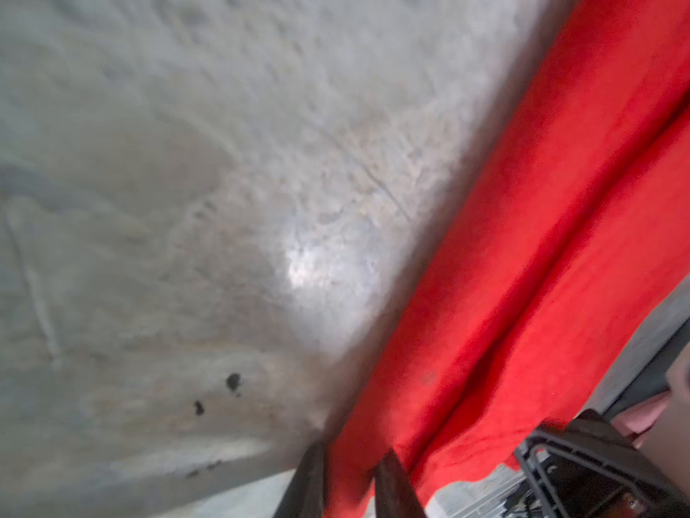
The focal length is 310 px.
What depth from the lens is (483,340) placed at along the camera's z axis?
0.278ft

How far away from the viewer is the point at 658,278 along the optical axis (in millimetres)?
146

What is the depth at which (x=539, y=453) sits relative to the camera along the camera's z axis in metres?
0.182

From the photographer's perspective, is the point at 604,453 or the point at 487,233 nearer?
the point at 487,233

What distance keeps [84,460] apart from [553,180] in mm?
98

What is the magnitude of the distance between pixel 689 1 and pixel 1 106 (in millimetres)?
102

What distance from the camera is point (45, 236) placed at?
38 millimetres

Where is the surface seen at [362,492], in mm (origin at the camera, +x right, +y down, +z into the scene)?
(5, 61, 84)

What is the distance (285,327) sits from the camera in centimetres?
6.0

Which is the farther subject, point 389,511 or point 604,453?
point 604,453

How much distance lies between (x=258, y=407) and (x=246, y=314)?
25 millimetres

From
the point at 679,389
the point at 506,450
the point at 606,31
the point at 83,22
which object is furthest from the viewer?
the point at 679,389

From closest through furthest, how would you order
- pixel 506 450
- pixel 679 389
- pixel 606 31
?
pixel 606 31, pixel 506 450, pixel 679 389

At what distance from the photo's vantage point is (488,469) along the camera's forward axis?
0.521 ft

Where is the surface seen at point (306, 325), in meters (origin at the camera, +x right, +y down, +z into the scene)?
(-0.008, 0.013, 0.063)

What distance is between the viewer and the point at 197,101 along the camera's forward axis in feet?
0.127

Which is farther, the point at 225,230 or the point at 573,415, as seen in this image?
the point at 573,415

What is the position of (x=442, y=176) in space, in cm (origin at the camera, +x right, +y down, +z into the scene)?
(1.9, -1.5, 6.1)

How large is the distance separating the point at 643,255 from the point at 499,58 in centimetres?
11.0

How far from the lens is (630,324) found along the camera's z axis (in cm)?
16.0

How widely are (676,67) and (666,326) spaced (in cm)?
34.3

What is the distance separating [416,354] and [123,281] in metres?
0.058

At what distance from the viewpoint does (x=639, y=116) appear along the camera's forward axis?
0.221ft
